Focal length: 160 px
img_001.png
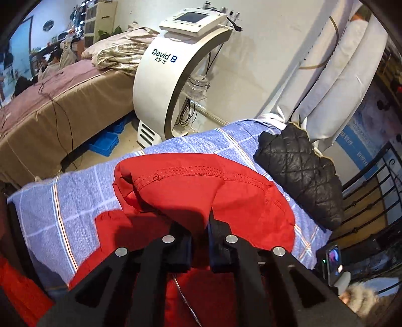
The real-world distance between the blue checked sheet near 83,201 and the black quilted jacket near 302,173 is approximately 0.678 meters.
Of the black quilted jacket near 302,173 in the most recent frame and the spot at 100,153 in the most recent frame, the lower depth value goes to the black quilted jacket near 302,173 in the most recent frame.
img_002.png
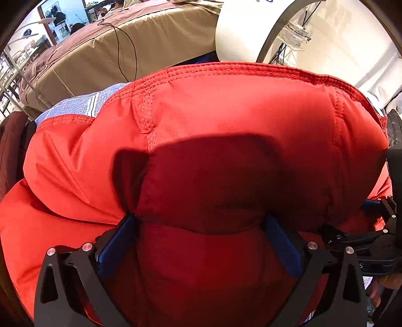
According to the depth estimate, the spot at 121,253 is 0.078 meters from the camera.
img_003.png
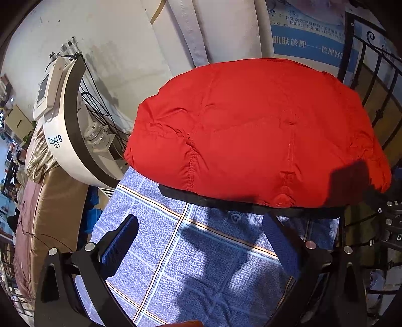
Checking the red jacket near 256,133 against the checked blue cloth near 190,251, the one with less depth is the red jacket.
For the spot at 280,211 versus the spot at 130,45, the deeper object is the spot at 130,45.
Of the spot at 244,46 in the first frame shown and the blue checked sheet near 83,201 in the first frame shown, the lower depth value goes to the blue checked sheet near 83,201 in the first frame shown.
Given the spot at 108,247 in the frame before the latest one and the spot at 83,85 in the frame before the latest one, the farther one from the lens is the spot at 83,85 in the frame before the latest one.
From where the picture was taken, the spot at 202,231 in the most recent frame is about 0.351 meters away.
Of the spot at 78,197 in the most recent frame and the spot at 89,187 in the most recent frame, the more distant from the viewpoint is the spot at 89,187 in the most recent frame.
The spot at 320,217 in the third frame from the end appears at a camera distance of 0.436 meters.
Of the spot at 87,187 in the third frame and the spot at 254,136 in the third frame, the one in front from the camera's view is the spot at 254,136 in the third frame.
